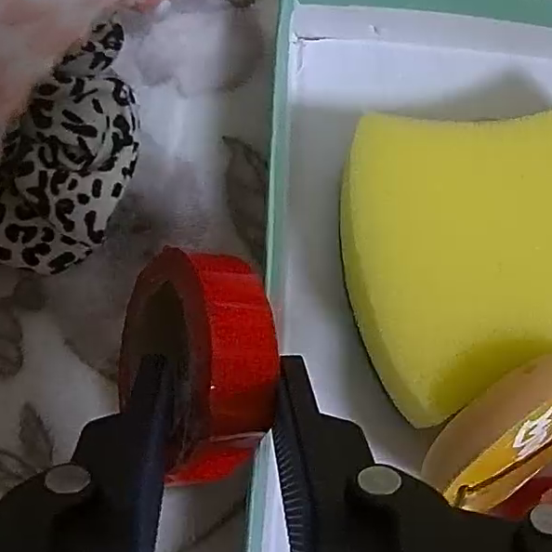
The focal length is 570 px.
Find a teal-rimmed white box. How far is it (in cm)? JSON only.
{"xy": [351, 33], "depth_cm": 17.2}
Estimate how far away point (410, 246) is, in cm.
12.4
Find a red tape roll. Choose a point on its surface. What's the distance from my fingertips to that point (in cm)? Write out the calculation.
Where the fingertips would meet: pixel (219, 378), depth ≈ 12.9 cm
Red tape roll: pixel (202, 310), depth ≈ 11.2 cm
Forward = object depth - fingertip depth = 11.2 - 12.9 = -1.7 cm
Right of the fingertips ≈ -0.4 cm
Down from the fingertips ≈ -1.9 cm
Straight-line distance = sqrt(forward^2 + right^2 + down^2) = sqrt((-1.7)^2 + (-0.4)^2 + (-1.9)^2) = 2.6 cm
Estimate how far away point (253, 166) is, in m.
0.169
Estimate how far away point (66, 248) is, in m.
0.155
